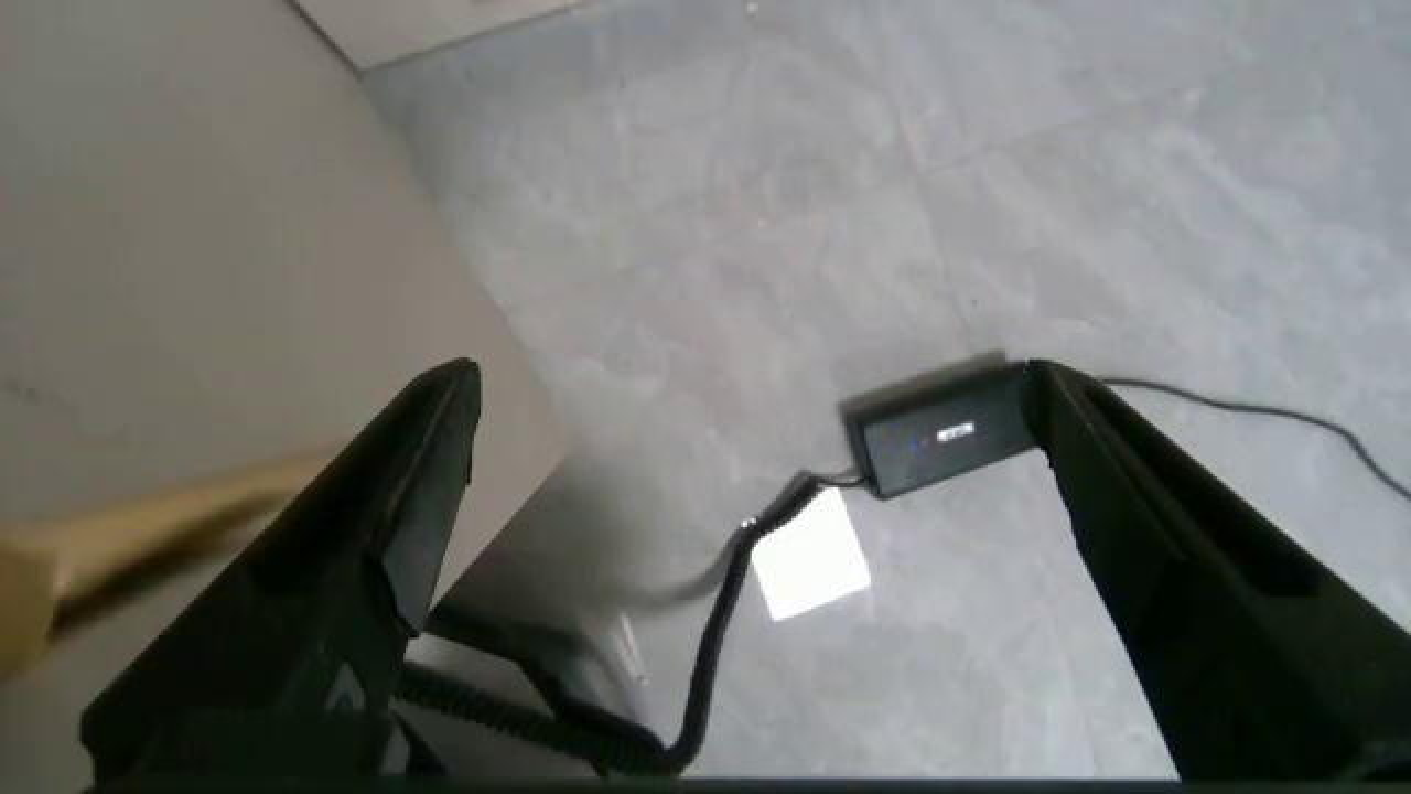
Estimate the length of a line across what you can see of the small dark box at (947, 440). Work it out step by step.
Real size ≈ 9.9 cm
Endpoints: (931, 384), (957, 472)
Apparent size = √((957 − 931)² + (472 − 384)²) = 92 px
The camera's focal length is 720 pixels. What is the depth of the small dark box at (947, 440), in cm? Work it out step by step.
Distance from the camera = focal length × real size / apparent size = 720 × 9.9 / 92 = 77.5 cm
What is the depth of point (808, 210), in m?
0.77
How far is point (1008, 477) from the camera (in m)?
0.81
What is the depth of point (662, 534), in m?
0.79
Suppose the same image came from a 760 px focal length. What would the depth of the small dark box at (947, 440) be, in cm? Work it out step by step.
Distance from the camera = focal length × real size / apparent size = 760 × 9.9 / 92 = 81.8 cm
